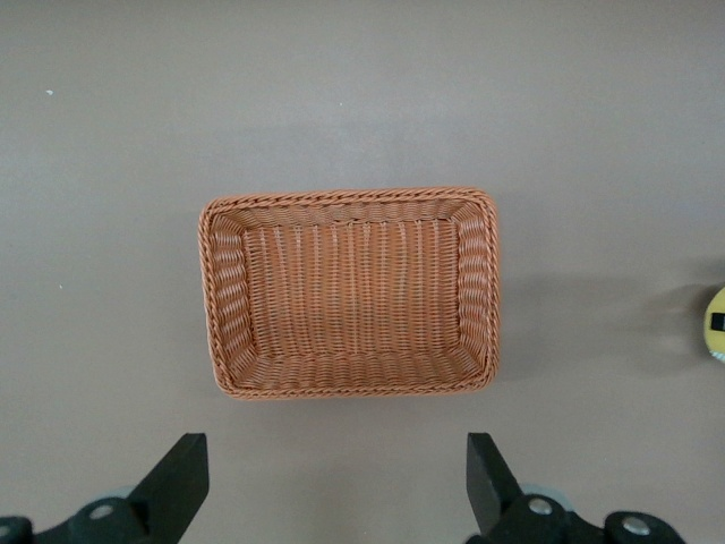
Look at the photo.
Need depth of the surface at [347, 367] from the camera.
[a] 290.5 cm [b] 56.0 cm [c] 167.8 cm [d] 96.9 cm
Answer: b
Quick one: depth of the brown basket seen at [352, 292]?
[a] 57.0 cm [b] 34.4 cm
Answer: a
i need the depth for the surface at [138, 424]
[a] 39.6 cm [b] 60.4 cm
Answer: b
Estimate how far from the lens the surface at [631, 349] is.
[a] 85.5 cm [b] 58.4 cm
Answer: b
